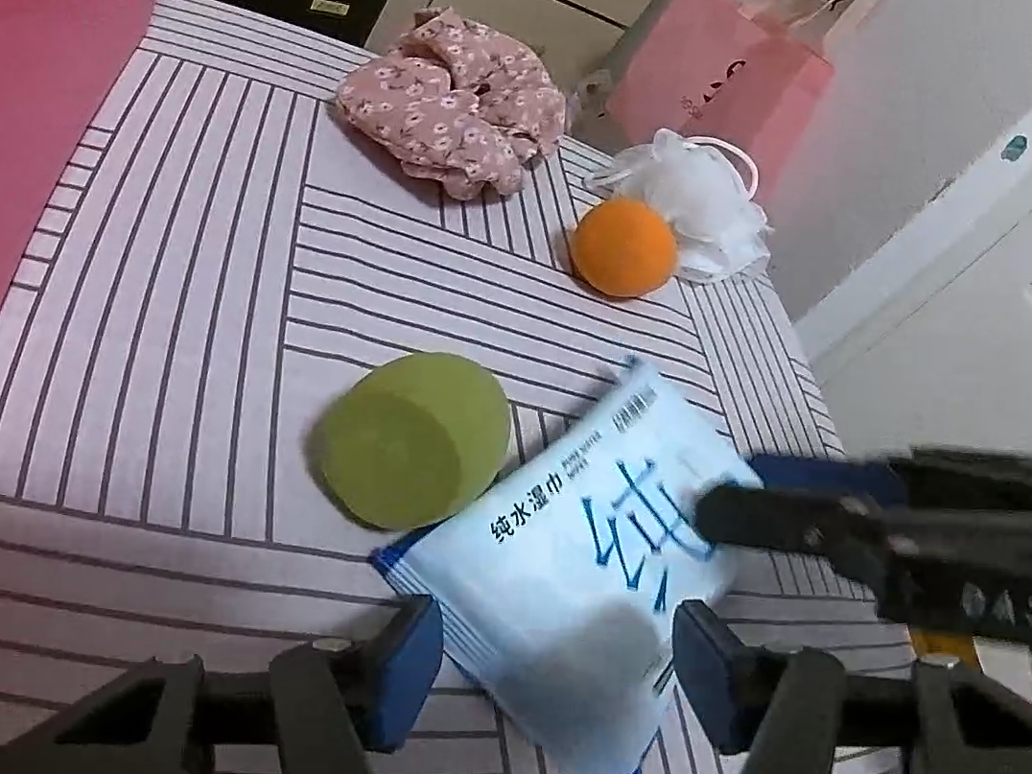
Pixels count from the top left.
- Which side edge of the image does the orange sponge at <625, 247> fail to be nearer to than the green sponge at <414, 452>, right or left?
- left
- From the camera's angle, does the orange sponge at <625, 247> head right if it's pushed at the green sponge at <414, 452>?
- no
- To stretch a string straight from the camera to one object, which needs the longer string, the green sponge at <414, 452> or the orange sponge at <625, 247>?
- the orange sponge
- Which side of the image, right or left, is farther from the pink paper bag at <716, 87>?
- left
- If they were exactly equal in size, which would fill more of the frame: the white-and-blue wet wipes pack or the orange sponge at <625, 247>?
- the white-and-blue wet wipes pack
